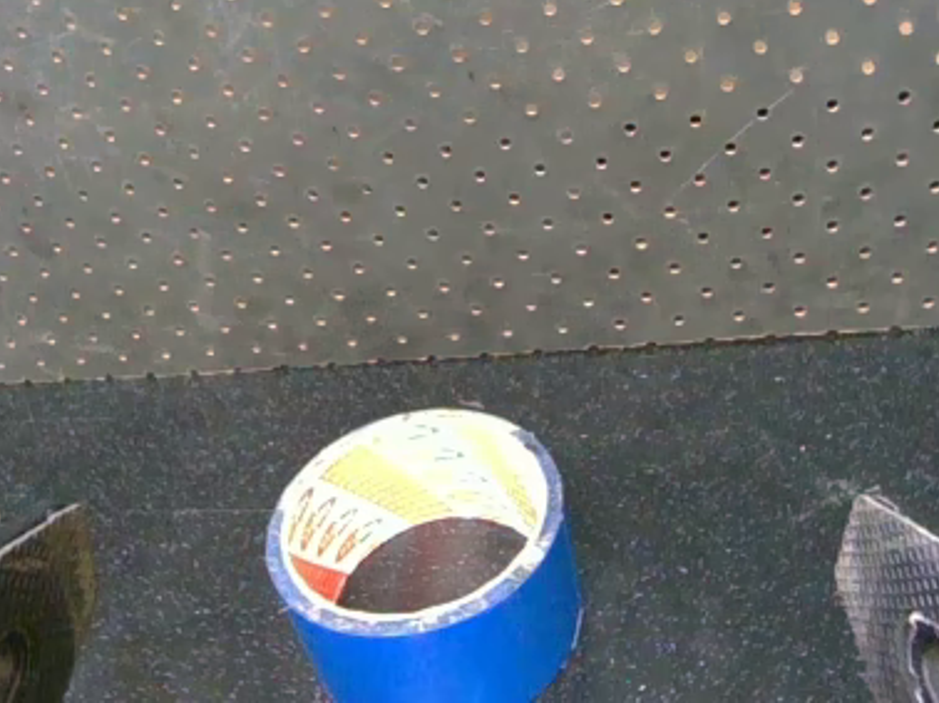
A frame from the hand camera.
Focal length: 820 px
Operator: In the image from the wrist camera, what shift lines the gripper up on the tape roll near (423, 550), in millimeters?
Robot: Left by 19 millimeters; down by 159 millimeters
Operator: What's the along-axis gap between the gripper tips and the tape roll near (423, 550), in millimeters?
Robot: About 138 millimeters
